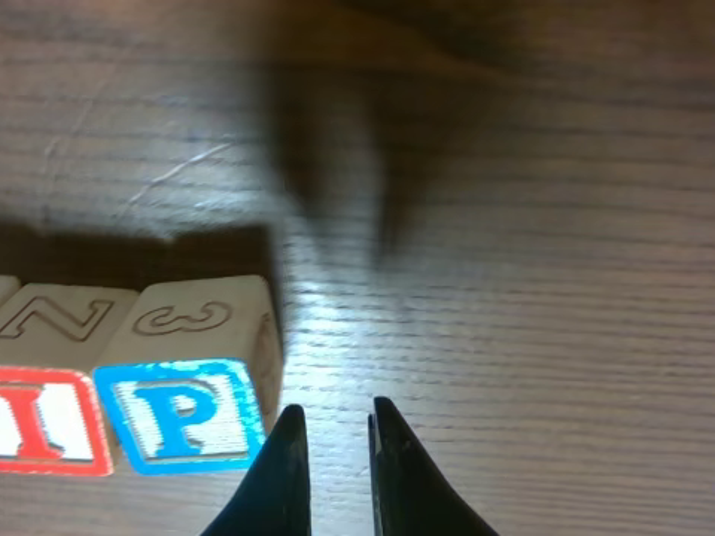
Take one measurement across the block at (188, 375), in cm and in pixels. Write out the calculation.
True size ≈ 4.1 cm
Endpoints: (180, 283), (197, 471)
Size in the image = √((197 - 180)² + (471 - 283)²) = 189 px
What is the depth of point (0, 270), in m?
0.12
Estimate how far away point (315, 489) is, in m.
0.15
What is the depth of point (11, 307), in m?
0.11
